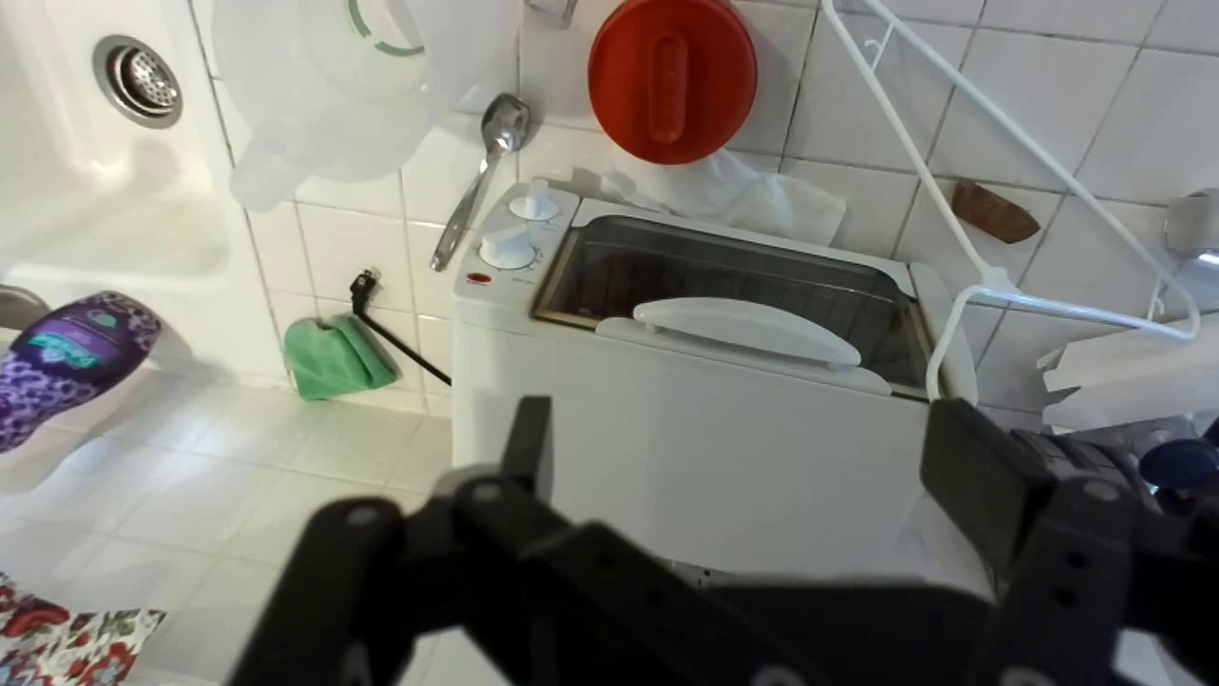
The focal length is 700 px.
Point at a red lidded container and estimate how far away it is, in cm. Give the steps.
Position in the image: (620, 95)
Endpoints: (588, 82), (757, 82)
Size in pixels = 757 - 588 = 169 px
Real size: about 12.0 cm
Depth = focal length * real size / size in pixels = 700 * 12.0 / 169 = 49.7 cm
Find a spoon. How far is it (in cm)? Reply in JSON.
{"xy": [468, 204], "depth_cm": 64.4}
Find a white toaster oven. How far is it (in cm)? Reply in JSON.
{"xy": [687, 420], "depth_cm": 48.9}
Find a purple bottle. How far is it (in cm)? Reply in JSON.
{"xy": [82, 353], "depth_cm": 72.3}
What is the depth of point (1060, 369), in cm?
61.8
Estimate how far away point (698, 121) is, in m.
0.50
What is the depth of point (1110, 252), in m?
0.57
